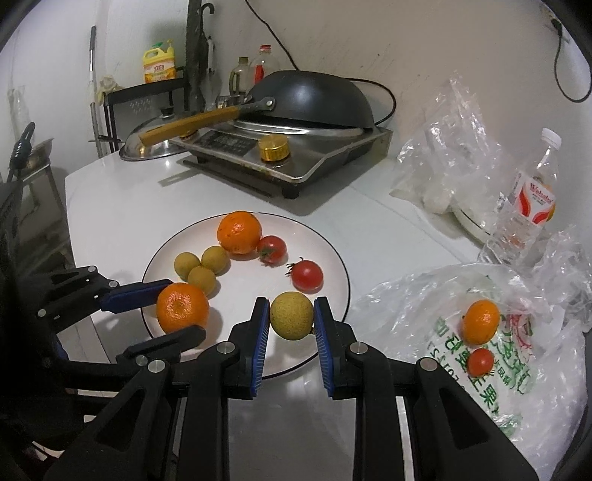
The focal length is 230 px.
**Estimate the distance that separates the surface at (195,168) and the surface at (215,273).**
29.7 centimeters.

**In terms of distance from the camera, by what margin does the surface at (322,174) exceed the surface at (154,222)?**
10.8 centimeters.

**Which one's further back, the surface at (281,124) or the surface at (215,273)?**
The surface at (281,124).

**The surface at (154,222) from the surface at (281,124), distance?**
25.3 centimeters.

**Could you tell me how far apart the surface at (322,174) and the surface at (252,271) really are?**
23.4 centimeters.

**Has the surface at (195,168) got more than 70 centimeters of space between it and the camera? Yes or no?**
No.

